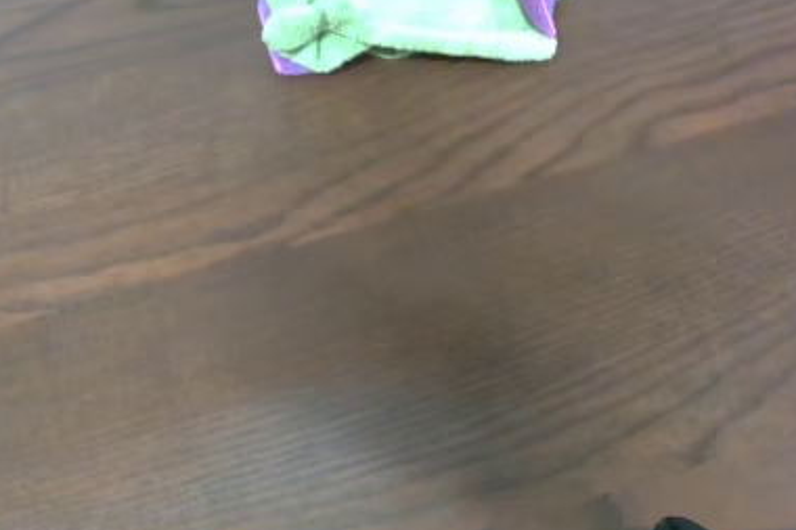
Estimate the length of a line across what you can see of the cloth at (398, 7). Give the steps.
Actual size ≈ 16.3 cm
Edges: (260, 7), (518, 7)
Size in the image = 518 - 260 = 258 px
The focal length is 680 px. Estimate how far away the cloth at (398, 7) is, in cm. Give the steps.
Distance from the camera = focal length · actual size / size in the image = 680 · 16.3 / 258 = 43.0 cm
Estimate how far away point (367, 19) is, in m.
0.42
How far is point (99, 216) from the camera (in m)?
0.42
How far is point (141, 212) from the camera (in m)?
0.42
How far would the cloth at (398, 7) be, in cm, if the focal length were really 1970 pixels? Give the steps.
Distance from the camera = focal length · actual size / size in the image = 1970 · 16.3 / 258 = 124.5 cm
